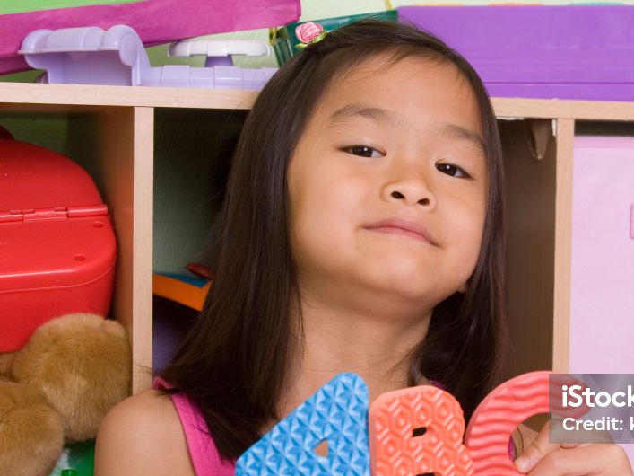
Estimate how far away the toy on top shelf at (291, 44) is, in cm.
170.8
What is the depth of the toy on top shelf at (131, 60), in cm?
163.2
